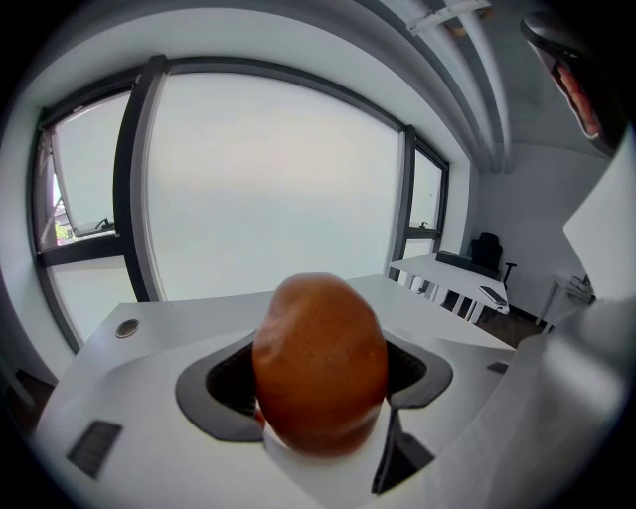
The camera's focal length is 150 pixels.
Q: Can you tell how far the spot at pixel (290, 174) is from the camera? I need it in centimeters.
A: Around 69.1 cm
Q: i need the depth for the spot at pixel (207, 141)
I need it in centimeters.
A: Around 46.9 cm
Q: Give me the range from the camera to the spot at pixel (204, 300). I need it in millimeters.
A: Around 330 mm
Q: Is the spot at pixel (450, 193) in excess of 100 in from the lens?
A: No
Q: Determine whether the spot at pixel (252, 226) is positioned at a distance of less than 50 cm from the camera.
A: No
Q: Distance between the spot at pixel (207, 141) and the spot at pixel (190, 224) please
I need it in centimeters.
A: Around 37.3 cm
